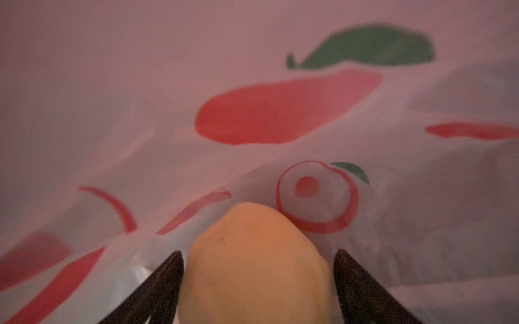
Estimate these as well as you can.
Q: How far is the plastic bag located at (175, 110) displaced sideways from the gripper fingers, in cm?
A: left by 8.0 centimetres
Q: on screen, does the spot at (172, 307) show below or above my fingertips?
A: below
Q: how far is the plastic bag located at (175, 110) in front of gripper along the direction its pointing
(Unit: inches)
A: 4.9 inches
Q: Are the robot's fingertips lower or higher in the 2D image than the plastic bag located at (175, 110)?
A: lower
